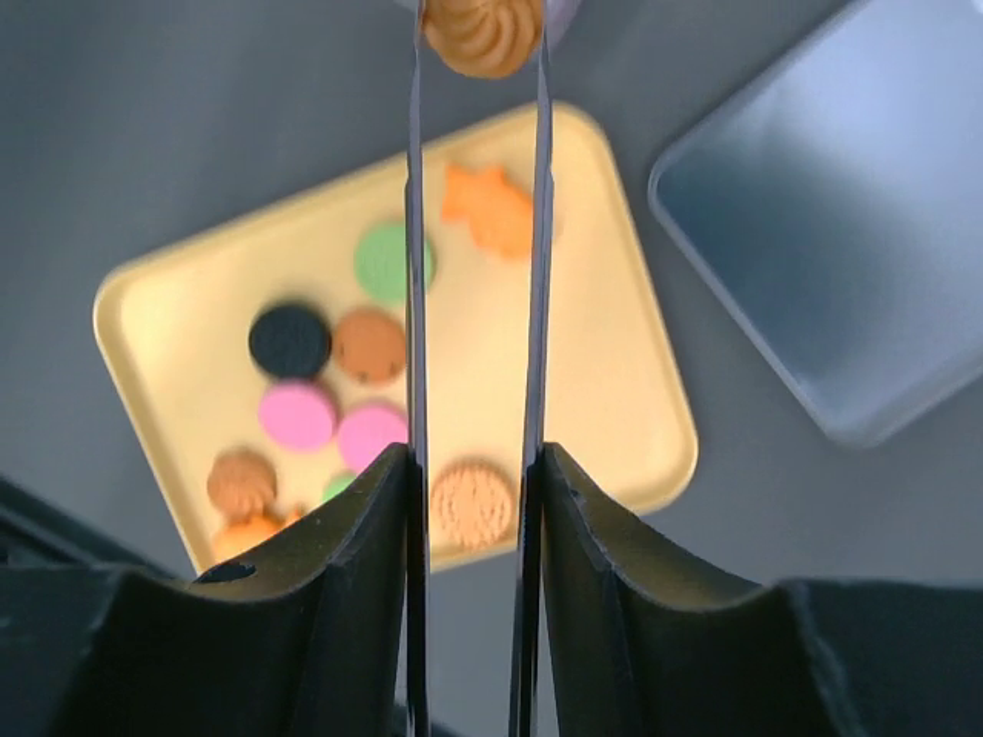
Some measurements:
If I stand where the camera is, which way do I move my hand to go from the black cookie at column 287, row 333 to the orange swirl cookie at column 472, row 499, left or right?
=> right
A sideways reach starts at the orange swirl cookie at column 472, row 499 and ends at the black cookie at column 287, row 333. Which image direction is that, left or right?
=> left
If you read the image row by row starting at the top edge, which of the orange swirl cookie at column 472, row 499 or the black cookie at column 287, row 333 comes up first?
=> the black cookie
